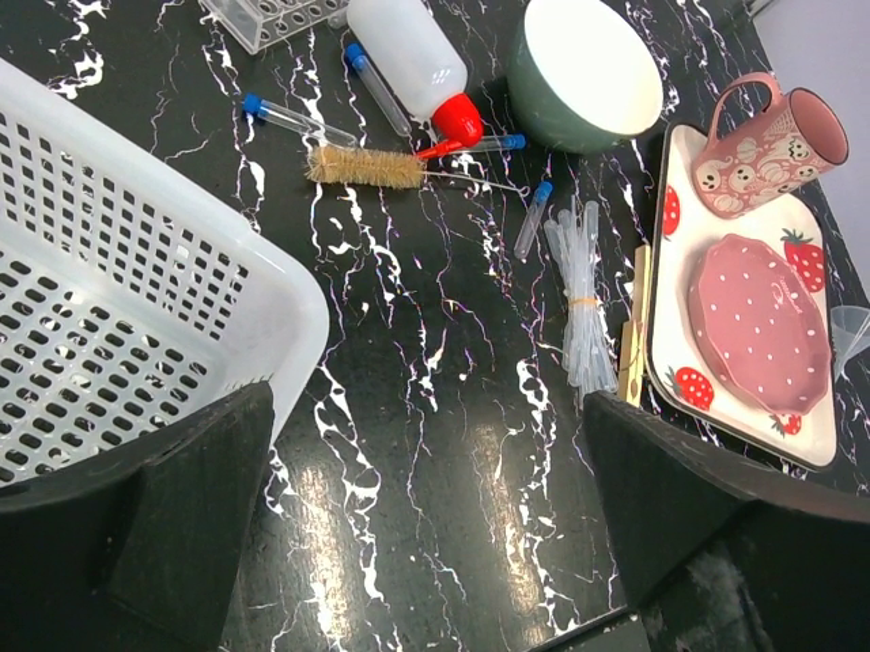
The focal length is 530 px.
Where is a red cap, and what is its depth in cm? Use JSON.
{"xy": [457, 118], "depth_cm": 42.6}
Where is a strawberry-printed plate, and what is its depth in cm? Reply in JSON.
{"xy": [783, 224], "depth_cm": 65.2}
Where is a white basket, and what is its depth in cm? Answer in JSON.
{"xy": [146, 304], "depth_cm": 31.2}
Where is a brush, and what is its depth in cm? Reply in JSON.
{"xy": [400, 170], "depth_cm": 41.4}
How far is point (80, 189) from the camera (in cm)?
25.9
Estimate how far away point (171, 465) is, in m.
0.091
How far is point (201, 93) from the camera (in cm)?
38.2
